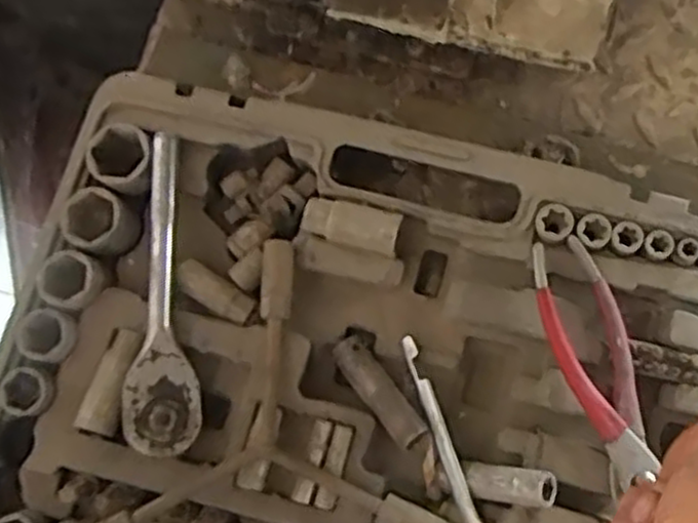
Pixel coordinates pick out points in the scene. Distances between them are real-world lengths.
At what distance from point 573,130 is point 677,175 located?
0.081 meters

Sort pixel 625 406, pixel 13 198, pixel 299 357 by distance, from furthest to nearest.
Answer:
pixel 13 198, pixel 299 357, pixel 625 406

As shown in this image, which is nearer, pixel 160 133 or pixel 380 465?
pixel 380 465

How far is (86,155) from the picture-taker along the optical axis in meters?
0.540

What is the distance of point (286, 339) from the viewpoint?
488 mm

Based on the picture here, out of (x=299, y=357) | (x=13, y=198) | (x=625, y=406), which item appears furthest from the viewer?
(x=13, y=198)

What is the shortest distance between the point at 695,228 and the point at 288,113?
27.8cm

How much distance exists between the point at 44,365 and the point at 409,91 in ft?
0.982

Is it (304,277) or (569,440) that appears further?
(304,277)

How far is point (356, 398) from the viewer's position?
50.8 cm

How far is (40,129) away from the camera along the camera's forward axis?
1.272m

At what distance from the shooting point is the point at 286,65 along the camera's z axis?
0.576m

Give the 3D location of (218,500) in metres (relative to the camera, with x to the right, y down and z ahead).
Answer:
(-0.075, 0.144, 0.481)

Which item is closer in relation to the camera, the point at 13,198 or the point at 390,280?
the point at 390,280

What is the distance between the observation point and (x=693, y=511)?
0.307m

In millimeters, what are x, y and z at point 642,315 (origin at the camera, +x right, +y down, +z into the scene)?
(191, 35, 474)

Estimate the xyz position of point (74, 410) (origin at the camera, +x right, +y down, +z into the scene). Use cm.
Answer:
(-16.6, 9.3, 51.4)

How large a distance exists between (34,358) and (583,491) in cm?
35.2

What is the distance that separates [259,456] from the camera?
1.567 ft

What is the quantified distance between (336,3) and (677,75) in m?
0.248

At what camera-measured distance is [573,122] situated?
53.2 cm

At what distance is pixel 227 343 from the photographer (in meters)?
0.504

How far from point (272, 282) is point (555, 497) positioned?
0.712ft
